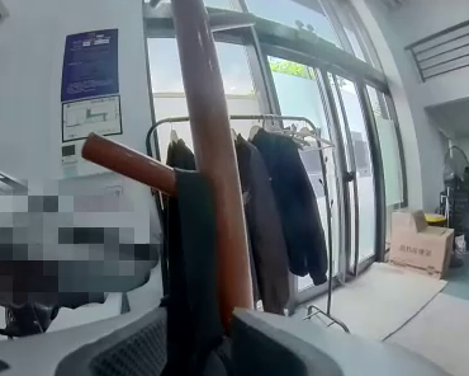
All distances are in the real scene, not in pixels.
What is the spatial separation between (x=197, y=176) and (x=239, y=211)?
38mm

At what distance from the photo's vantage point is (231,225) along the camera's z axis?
0.129 m

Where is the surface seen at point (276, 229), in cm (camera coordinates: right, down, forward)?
(17.9, 16.8, 78.6)

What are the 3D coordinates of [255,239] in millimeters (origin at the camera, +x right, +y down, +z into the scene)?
(85, 198, 732)

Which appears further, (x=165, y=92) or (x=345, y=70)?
(x=345, y=70)

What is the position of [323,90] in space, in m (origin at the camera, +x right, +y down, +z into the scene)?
(0.945, -1.019, 1.903)

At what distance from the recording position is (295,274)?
0.823m

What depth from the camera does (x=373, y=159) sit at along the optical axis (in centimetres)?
226.0

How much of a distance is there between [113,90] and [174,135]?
394 millimetres

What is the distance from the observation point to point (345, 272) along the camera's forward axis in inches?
74.27

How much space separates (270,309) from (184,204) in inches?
32.79

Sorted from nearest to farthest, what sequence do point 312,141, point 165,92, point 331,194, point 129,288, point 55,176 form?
point 129,288 → point 55,176 → point 312,141 → point 165,92 → point 331,194

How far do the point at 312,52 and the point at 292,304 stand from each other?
8.284 ft

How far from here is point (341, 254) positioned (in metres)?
1.873

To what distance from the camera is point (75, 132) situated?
0.706 metres

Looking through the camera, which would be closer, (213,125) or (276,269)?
(213,125)

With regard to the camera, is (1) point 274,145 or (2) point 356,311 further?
(2) point 356,311

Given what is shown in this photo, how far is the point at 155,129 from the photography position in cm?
85.8

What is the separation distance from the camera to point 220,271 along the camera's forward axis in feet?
0.399

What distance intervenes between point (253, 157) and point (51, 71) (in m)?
1.130

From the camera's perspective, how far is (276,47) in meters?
1.685

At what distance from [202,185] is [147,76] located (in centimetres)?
105.3

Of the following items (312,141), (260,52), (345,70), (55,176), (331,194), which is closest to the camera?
(55,176)
